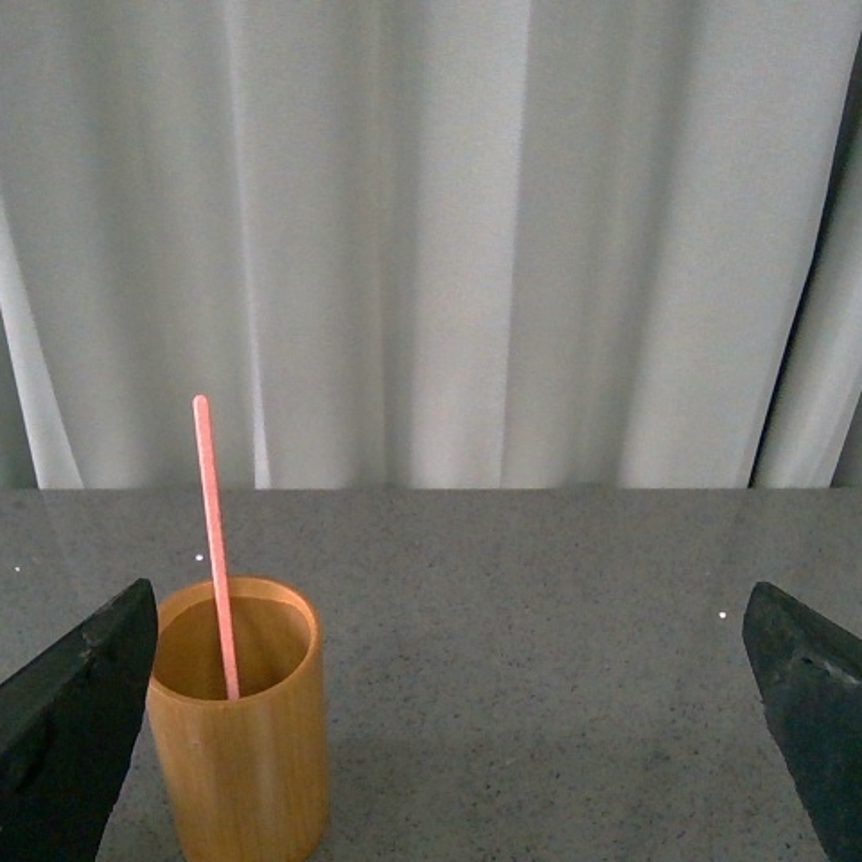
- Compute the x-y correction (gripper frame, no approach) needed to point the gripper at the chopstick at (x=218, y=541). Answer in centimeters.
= left: 8.5 and down: 14.3
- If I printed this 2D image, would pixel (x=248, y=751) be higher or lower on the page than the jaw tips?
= lower
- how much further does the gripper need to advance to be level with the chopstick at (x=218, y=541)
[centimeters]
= 19.5
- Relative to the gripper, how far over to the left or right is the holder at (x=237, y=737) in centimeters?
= left: 6.6
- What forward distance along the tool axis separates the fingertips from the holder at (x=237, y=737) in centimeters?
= 11.7
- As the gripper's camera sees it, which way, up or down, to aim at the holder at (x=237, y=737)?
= down
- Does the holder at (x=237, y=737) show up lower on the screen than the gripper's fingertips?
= yes
